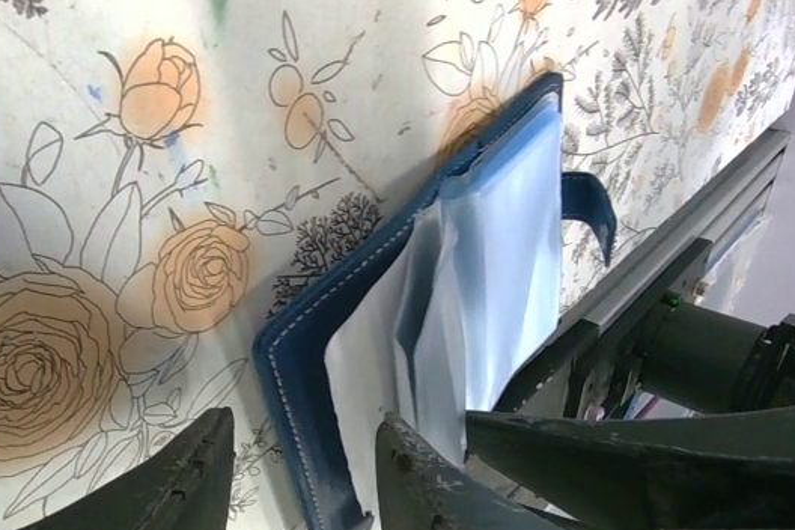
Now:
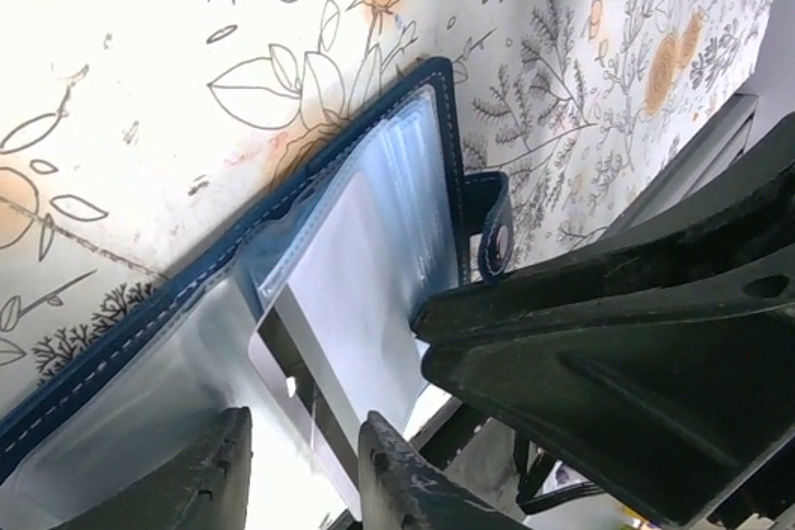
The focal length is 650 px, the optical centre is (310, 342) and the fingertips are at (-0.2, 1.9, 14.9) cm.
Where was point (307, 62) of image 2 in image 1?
[479, 49]
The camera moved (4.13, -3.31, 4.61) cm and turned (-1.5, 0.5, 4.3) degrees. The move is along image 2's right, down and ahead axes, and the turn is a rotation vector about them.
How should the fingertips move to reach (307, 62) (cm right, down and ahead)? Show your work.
Match in image 1: (479, 49)
Lens distortion: small
Without the rotation = (479, 49) rotated by (1.5, -0.5, -4.3) degrees = (452, 17)
Disparity in x = 452 - 307 = 145 px
Pixels from centre = 452 - 310 = 142 px
Depth = (focal length · move right - pixels from centre · move ahead) / disparity = (650 · 4.13 - 142 · 4.61) / 145 = (2684.5 - 654.62) / 145 = 2029.88 / 145 = 14.0 cm
Right of the camera = (x - centre x) · depth / focal length = (307 - 310) · 14.0 / 650 = -0.1 cm
Down from the camera = (y - centre y) · depth / focal length = (62 - 342) · 14.0 / 650 = -6.0 cm
Offset = (right, down, depth) - fingertips = (-0.1, -6.0, 14.0) - (-0.2, 1.9, 14.9) = (0.1, -7.9, -0.9) cm
Would the fingertips close on that exact spot? no
